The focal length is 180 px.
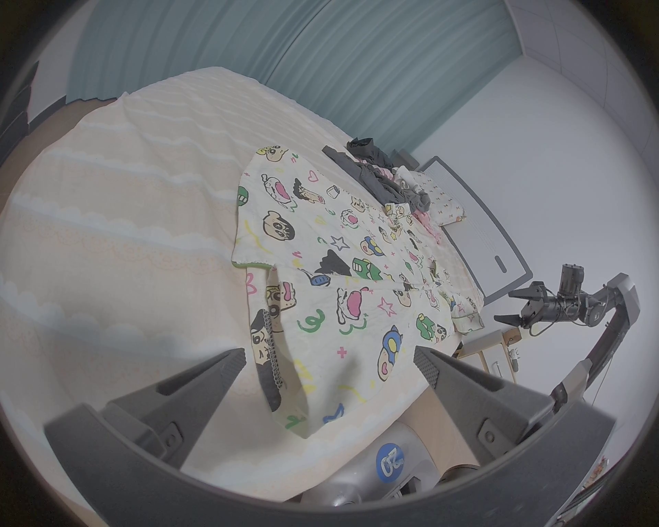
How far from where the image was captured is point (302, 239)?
0.19 m

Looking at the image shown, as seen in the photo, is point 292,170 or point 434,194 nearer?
point 292,170

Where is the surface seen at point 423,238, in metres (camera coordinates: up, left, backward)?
(0.094, -0.356, -0.618)

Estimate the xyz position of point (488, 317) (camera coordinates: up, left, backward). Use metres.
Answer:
(-0.442, -1.309, -1.108)

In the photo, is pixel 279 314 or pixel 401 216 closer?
pixel 279 314

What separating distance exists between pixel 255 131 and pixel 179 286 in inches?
13.75

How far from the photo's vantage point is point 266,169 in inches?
8.92

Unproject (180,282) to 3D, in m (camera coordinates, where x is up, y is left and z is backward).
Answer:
(-0.013, 0.100, -0.098)

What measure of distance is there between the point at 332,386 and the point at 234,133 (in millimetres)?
375

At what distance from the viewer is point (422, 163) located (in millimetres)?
1677

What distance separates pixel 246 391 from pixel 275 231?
14.1 cm

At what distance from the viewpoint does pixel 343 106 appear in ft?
3.90

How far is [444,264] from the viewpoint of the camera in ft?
2.18

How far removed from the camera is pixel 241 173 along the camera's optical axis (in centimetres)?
19.8

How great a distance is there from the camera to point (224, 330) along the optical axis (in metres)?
0.10

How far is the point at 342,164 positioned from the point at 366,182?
0.293 feet

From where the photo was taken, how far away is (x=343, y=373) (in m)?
0.11

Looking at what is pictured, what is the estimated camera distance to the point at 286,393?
98mm

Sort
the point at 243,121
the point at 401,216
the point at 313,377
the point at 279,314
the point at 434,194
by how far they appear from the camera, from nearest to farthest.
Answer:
1. the point at 313,377
2. the point at 279,314
3. the point at 243,121
4. the point at 401,216
5. the point at 434,194

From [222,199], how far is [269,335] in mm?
141

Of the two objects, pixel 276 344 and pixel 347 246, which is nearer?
pixel 276 344

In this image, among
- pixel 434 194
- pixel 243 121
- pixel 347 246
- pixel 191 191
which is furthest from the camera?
pixel 434 194

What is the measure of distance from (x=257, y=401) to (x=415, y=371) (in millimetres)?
196
